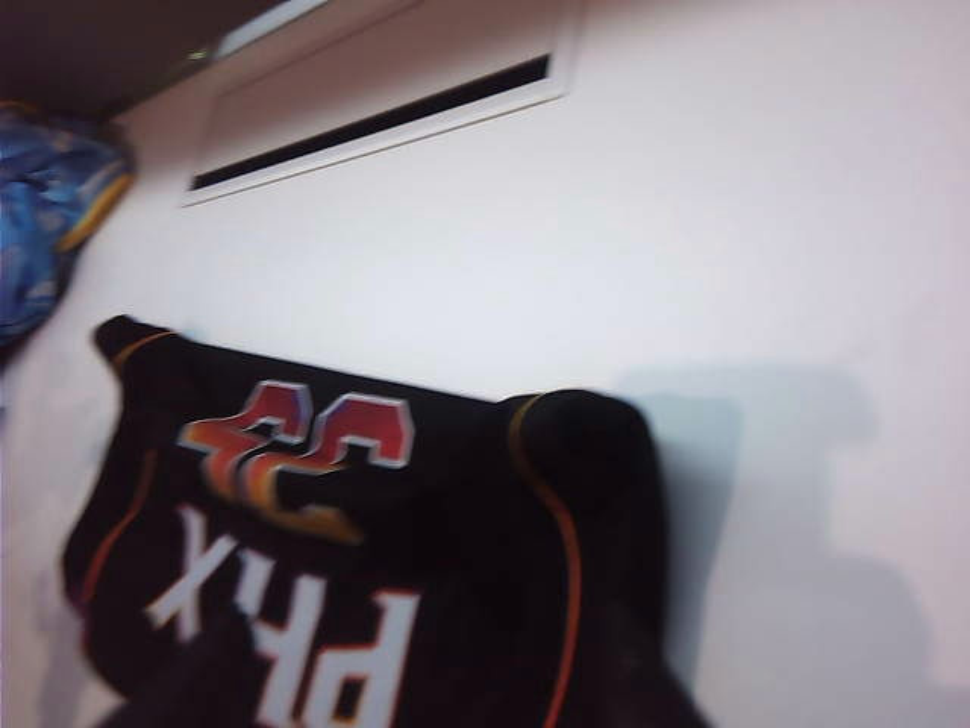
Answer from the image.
The jersey has a depth from the camera of 289 millimeters.
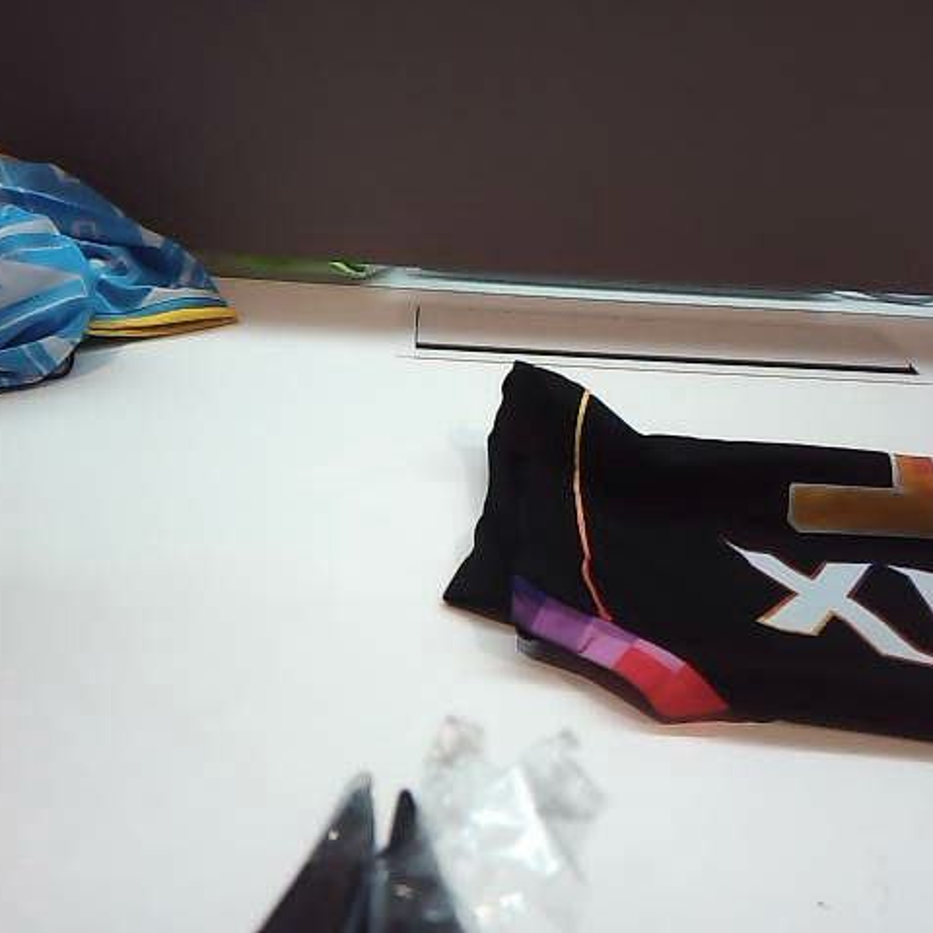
The jersey located at x=869, y=591 has a depth from the camera of 389 millimeters.
